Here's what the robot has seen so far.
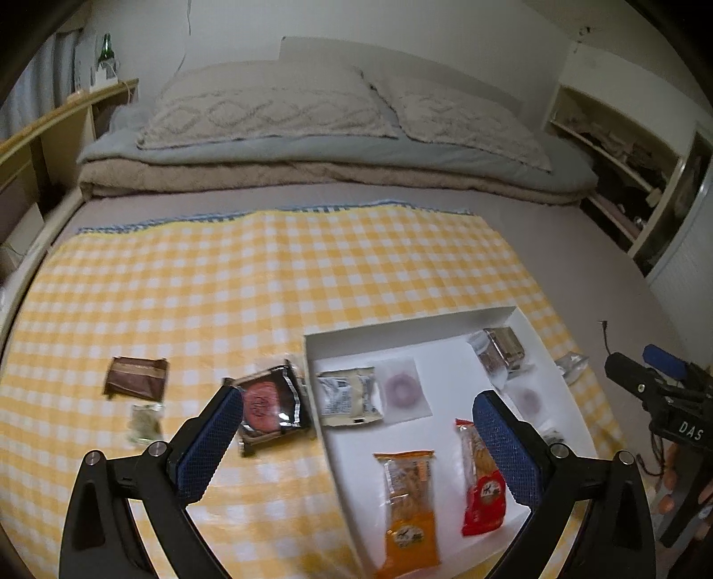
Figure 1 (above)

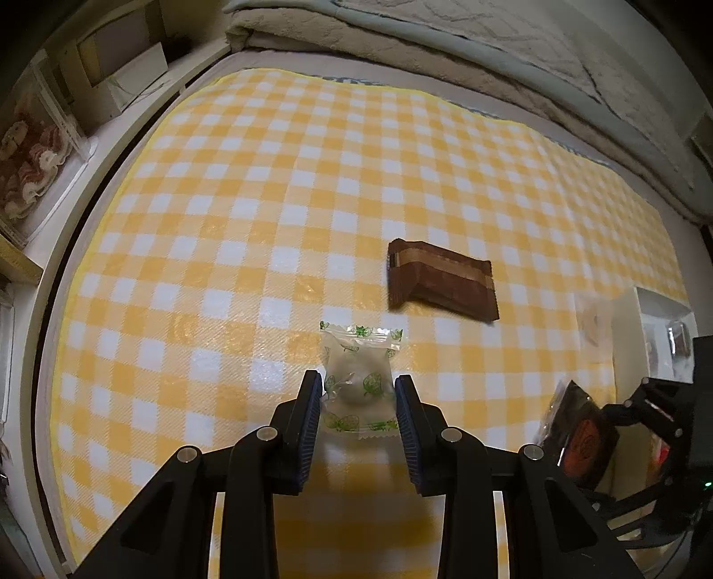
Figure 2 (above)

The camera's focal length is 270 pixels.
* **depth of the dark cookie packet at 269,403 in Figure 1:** 0.245 meters
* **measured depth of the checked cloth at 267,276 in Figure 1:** 0.380 meters
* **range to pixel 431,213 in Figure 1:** 0.550 meters
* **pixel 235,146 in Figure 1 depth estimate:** 0.520 meters
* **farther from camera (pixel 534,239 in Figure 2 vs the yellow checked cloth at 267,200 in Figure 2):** Pixel 534,239 in Figure 2
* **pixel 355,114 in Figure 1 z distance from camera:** 0.615 meters
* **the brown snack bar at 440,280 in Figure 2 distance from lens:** 0.197 meters
